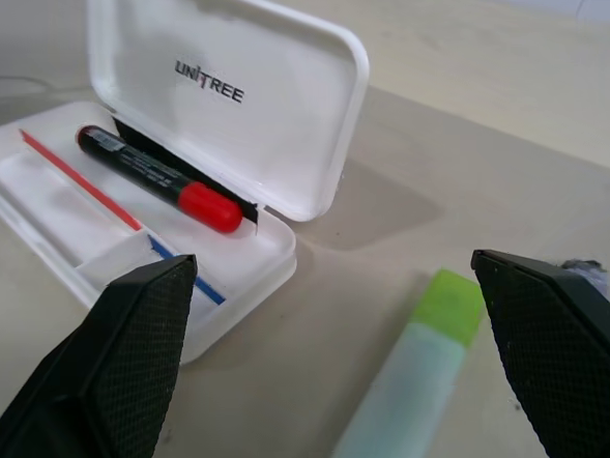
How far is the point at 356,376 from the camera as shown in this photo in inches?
6.29

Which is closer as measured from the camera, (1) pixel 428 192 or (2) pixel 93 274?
(2) pixel 93 274

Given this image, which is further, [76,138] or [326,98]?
[76,138]

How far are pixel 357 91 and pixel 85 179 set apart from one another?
0.151 meters

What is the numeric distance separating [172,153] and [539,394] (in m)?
0.210

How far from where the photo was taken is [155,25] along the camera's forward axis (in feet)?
0.735

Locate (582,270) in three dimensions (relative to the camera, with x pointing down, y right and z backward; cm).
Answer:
(1.9, 12.6, -18.3)

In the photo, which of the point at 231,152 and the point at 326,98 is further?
the point at 231,152

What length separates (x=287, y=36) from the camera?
0.579ft

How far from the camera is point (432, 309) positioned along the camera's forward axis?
0.169m

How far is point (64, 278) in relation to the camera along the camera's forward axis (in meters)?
0.178

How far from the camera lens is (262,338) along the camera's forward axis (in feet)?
0.560

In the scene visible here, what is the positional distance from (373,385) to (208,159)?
148mm

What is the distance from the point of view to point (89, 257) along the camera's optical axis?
0.191 metres

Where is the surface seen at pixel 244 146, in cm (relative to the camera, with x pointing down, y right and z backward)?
(-4.3, -3.1, -21.2)

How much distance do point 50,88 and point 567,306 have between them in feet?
1.184

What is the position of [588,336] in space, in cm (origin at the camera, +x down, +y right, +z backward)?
(1.7, 4.5, -6.3)

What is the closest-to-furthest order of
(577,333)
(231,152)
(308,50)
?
(577,333), (308,50), (231,152)

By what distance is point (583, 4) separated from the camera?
536mm

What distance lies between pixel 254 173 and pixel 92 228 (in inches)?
3.42

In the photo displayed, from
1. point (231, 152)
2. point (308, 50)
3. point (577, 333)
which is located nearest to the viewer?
point (577, 333)

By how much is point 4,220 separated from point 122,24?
0.131 m

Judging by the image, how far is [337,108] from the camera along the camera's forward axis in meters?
0.173
